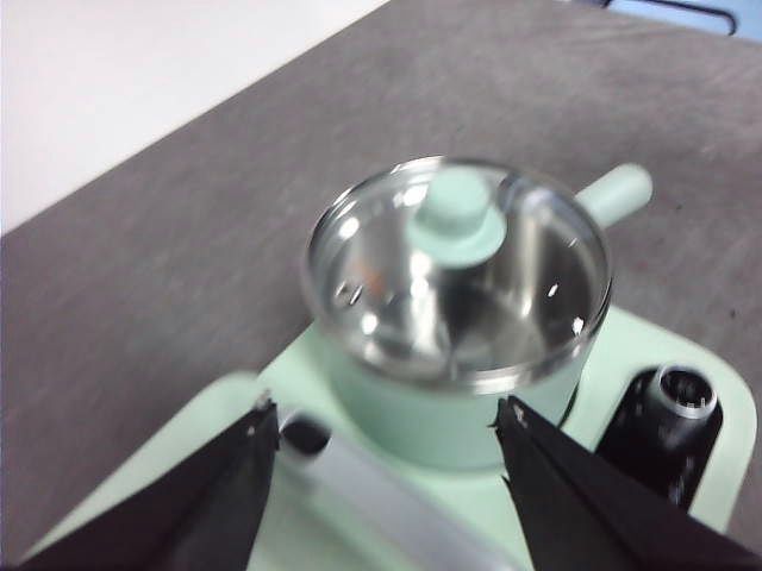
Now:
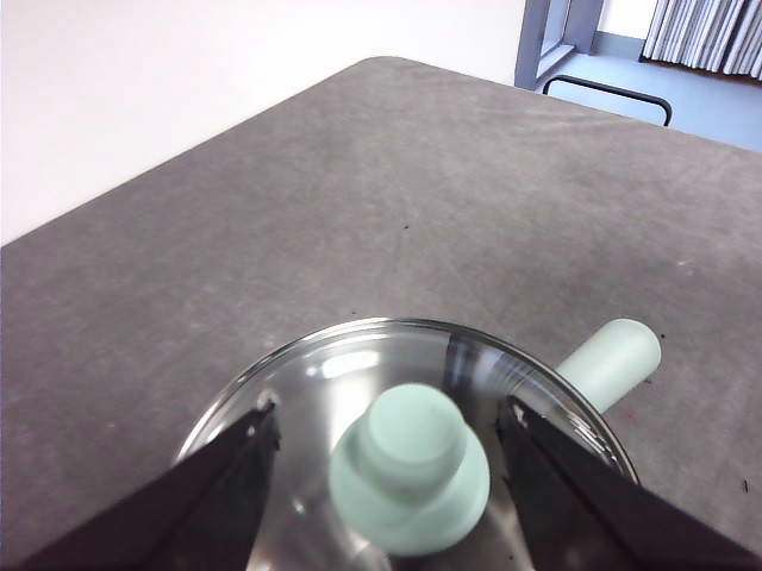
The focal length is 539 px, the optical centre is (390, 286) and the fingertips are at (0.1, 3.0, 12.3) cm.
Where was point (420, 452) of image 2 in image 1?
[461, 204]
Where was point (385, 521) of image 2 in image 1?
[440, 248]
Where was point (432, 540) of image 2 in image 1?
[467, 256]
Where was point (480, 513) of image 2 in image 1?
[497, 246]
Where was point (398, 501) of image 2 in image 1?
[447, 235]
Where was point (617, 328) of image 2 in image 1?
[618, 173]
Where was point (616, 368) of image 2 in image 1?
[614, 199]
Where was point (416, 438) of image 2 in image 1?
[459, 198]
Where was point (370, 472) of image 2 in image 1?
[432, 221]
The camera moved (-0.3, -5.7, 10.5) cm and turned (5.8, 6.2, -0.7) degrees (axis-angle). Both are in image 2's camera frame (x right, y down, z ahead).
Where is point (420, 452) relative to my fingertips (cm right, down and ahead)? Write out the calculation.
Same point in image 1: (461, 204)
Lens distortion: small
Corrected for the turn = (461, 204) rotated by (-5.8, -6.2, 0.7) degrees = (402, 260)
Shift in y = 260 - 452 = -192 px
Pixels from centre = 260 - 286 = -26 px
Depth = (focal length * move down - pixels from centre * move ahead) / shift = (539 * (-5.7) - (-26) * 10.5) / (-192) = (-3072.3 - (-273)) / (-192) = -2799.3 / (-192) = 14.6 cm
Right of the camera = (x - centre x) * depth / focal length = (420 - 390) * 14.6 / 539 = 0.8 cm
Down from the camera = (y - centre y) * depth / focal length = (452 - 286) * 14.6 / 539 = 4.5 cm
Offset = (right, down, depth) - fingertips = (0.8, 4.5, 14.6) - (0.1, 3.0, 12.3) = (0.7, 1.5, 2.3) cm
If I closed now, would that point be between the fingertips? no
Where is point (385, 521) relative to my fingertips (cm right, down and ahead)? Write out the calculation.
Same point in image 1: (440, 248)
Lens distortion: small
Corrected for the turn = (440, 248) rotated by (-5.8, -6.2, 0.7) degrees = (382, 303)
Shift in y = 303 - 521 = -218 px
Pixels from centre = 303 - 286 = 17 px
Depth = (focal length * move down - pixels from centre * move ahead) / shift = (539 * (-5.7) - 17 * 10.5) / (-218) = (-3072.3 - 178.5) / (-218) = -3250.8 / (-218) = 14.9 cm
Right of the camera = (x - centre x) * depth / focal length = (385 - 390) * 14.9 / 539 = -0.1 cm
Down from the camera = (y - centre y) * depth / focal length = (521 - 286) * 14.9 / 539 = 6.5 cm
Offset = (right, down, depth) - fingertips = (-0.1, 6.5, 14.9) - (0.1, 3.0, 12.3) = (-0.2, 3.5, 2.6) cm
If I closed now, would that point be between the fingertips? no
